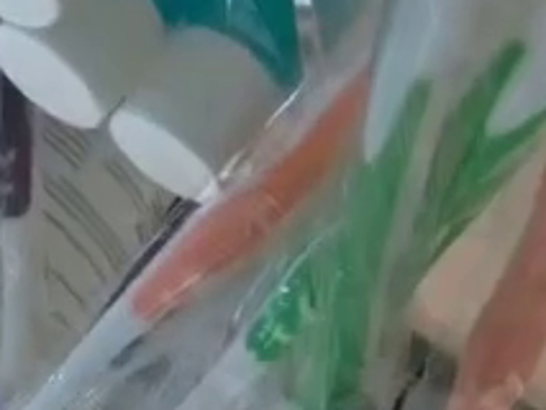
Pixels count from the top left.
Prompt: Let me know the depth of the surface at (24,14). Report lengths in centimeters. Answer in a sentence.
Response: The z-distance from the camera to the surface at (24,14) is 12.0cm.

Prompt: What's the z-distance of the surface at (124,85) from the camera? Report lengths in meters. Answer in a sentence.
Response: The range from the camera to the surface at (124,85) is 0.129m.

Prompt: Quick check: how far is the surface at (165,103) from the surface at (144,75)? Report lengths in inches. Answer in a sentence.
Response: A string stretched from the surface at (165,103) to the surface at (144,75) would measure 0.2in.

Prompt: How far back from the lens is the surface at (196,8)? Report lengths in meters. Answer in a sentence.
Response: In camera coordinates, the surface at (196,8) has a depth of 0.132m.

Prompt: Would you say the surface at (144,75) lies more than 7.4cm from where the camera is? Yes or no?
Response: yes

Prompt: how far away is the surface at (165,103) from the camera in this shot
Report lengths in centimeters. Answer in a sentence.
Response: The camera sees the surface at (165,103) at a depth of 12.8cm.

